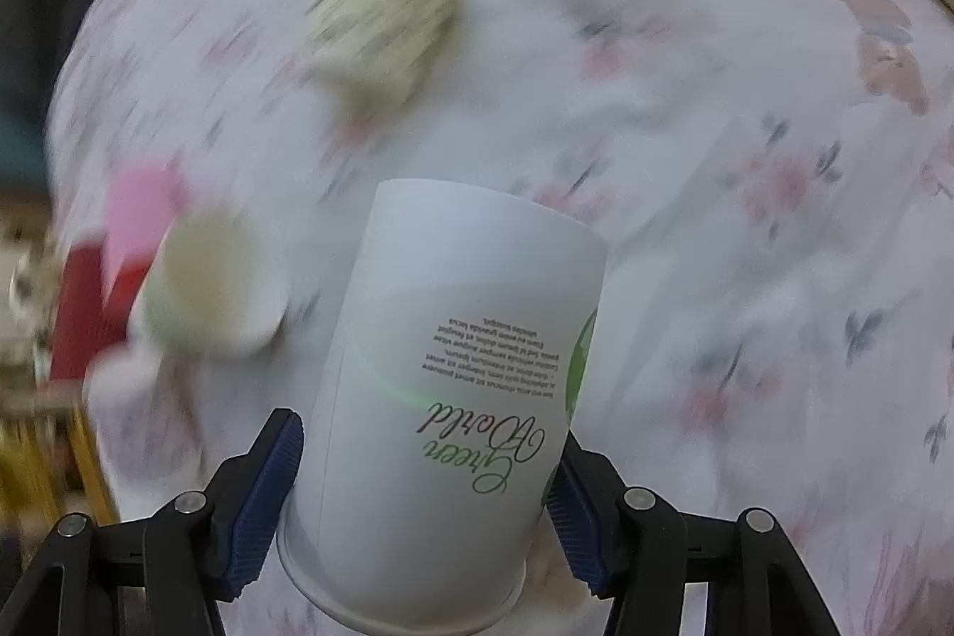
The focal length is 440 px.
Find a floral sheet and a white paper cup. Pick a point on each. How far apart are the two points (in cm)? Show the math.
Floral sheet: pixel (682, 59), depth ≈ 12.9 cm
White paper cup: pixel (437, 428), depth ≈ 7.3 cm
Difference across the image ≈ 15.6 cm
Depth difference = 12.9 - 7.3 = 5.6 cm
Straight-line distance = √(difference across the image² + depth difference²) = √(15.6² + 5.6²) = 16.6 cm
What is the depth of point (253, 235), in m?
0.220
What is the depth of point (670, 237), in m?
0.140
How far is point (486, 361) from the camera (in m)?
0.073
